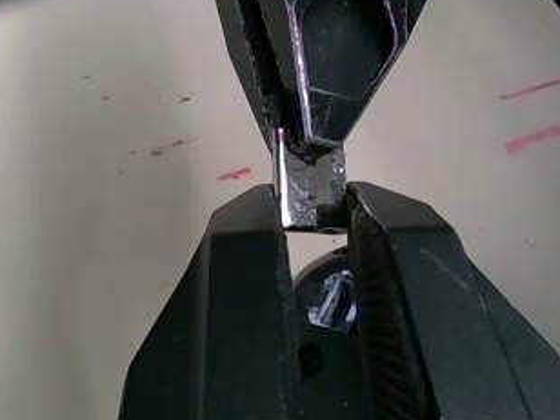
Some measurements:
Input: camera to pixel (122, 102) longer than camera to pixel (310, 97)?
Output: yep
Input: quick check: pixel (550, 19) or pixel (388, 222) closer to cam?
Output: pixel (388, 222)
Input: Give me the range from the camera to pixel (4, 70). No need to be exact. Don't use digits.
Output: thirty centimetres
